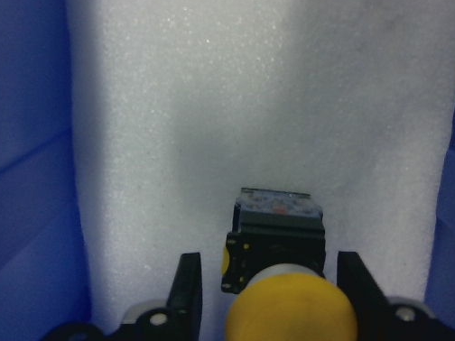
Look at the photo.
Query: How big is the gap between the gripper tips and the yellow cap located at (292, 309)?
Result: approximately 42 millimetres
